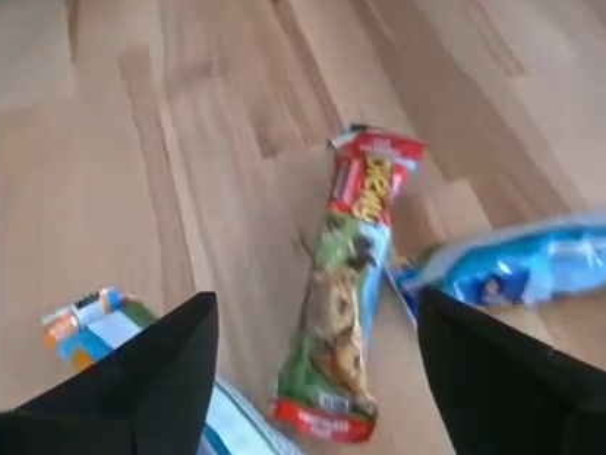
To center on the red-and-green bar seen at [347, 293], the arm must translate right.
Measured along the approach axis, the fingertips are short of the red-and-green bar seen at [347, 293] by 6 centimeters.
The Euclidean distance from the gripper fingertips to the blue bar seen at [574, 262] is 12 centimeters.
